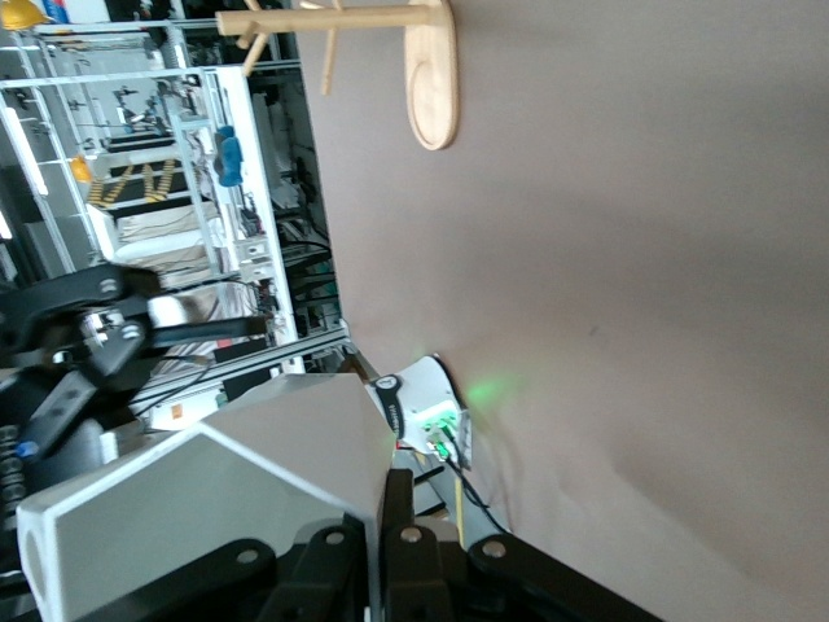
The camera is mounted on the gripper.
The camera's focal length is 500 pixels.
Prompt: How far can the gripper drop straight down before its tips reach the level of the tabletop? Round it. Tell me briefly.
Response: I'd estimate 37 cm.

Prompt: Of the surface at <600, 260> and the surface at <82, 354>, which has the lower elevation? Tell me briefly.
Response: The surface at <600, 260> is lower.

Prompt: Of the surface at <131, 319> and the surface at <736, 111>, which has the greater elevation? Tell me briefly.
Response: It's the surface at <131, 319>.

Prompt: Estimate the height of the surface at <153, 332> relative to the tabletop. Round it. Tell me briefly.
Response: It's 44 cm up.

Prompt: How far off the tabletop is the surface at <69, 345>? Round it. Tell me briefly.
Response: It's 49 cm up.

